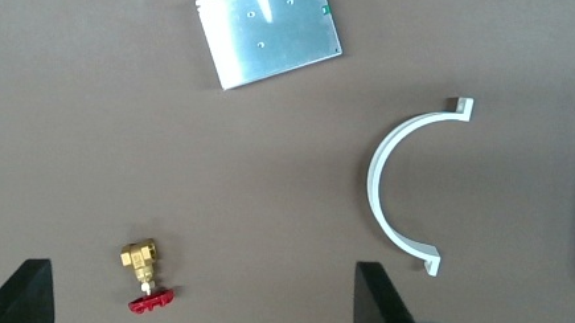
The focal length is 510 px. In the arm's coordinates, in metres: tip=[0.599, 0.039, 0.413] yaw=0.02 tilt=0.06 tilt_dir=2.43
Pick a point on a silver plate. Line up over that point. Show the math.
Silver plate: pixel (267, 27)
Where the gripper would land: (242, 131)
Error right in the picture ≈ 0.029 m
Error up in the picture ≈ 0.114 m
Picture right, in the arm's axes = (cos(yaw), sin(yaw)) = (cos(0.02), sin(0.02)) = (1.000, 0.020)
Picture up, in the arm's axes = (-sin(yaw), cos(yaw)) = (-0.020, 1.000)
Move = error right * picture right + error up * picture up = 0.029 * (1.000, 0.020) + 0.114 * (-0.020, 1.000) = (0.027, 0.115) m
Target = tip + move = (0.599, 0.039) + (0.027, 0.115) = (0.626, 0.154) m
Length of the move = sqrt(0.027^2 + 0.115^2) = 0.118 m
Lined up to begin with (within 0.02 m)? 0.118 >= 0.02, so no
